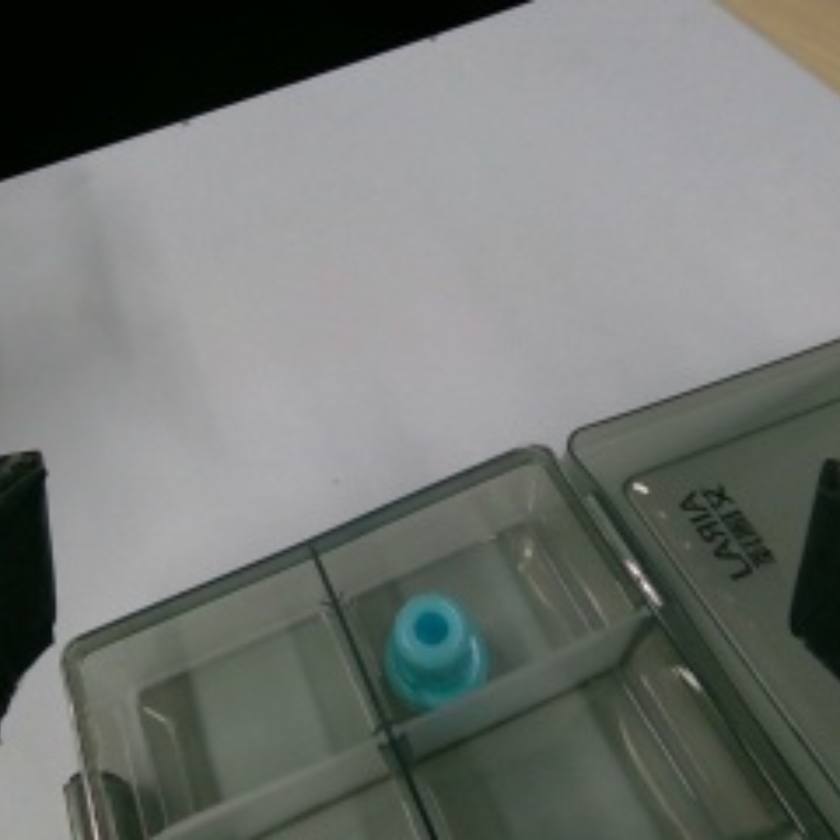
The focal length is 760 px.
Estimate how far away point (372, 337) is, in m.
0.271
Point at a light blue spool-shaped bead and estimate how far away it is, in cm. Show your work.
Position in the image: (435, 670)
Endpoints: (387, 670), (475, 626)
Span in the image = √((475 − 387)² + (670 − 626)²) = 98 px
True span ≈ 2.4 cm
Depth = focal length × true span / span in the image = 760 × 2.4 / 98 = 18.6 cm
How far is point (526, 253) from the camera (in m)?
0.283
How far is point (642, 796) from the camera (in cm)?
18.3
